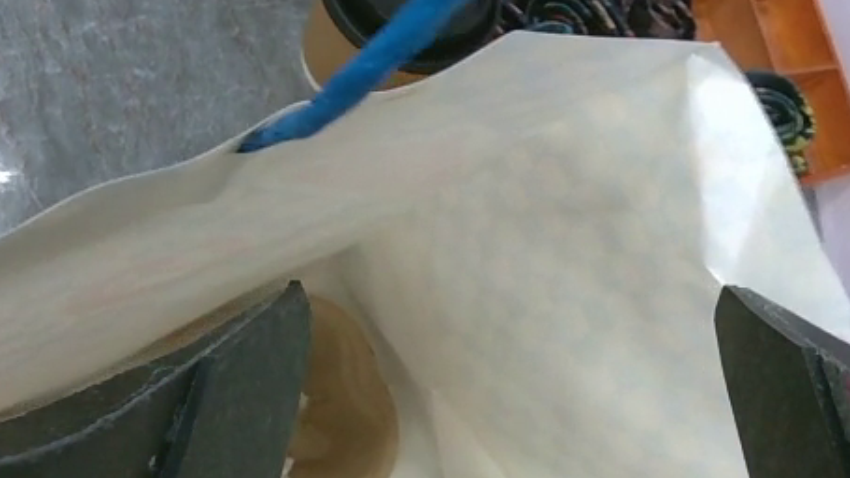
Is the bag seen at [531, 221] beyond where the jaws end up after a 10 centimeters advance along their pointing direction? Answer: No
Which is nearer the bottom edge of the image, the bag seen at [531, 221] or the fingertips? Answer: The fingertips
